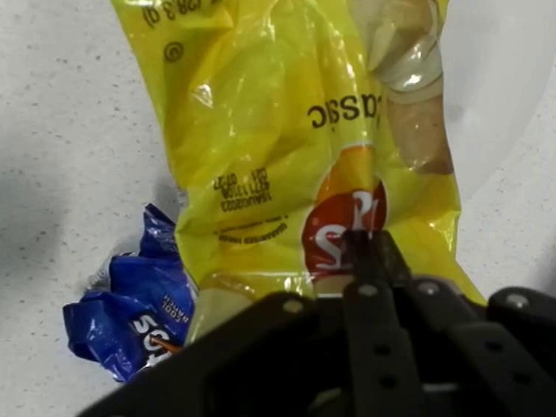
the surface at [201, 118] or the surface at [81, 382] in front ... The surface at [201, 118]
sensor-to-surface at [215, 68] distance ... 6.3 inches
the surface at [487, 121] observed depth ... 15.9 inches
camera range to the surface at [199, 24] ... 6.1 inches
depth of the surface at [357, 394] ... 3.4 inches
